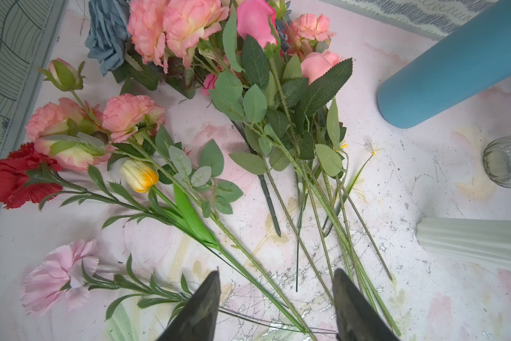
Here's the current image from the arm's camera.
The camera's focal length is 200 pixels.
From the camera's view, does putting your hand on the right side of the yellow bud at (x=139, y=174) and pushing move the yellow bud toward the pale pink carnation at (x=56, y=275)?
yes
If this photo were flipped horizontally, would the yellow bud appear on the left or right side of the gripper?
right
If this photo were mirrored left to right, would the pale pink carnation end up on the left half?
no
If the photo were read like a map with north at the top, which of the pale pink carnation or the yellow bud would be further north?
the yellow bud
